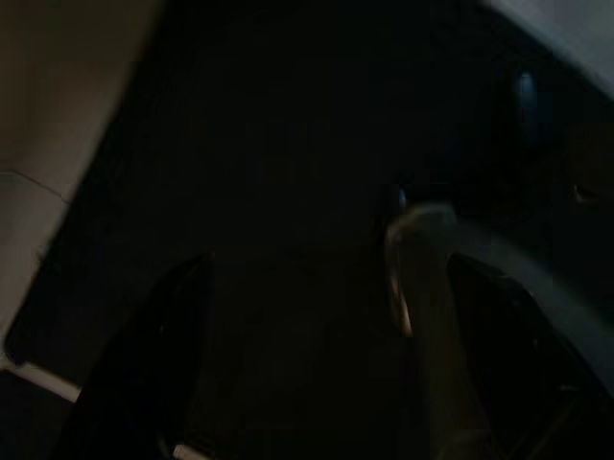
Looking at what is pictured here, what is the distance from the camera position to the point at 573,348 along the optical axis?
7.2 cm

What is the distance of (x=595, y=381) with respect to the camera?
66 mm

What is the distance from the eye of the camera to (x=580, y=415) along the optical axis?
63 millimetres

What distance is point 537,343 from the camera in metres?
0.072

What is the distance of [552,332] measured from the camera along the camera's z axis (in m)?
0.074

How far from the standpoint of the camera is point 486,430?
8.1cm
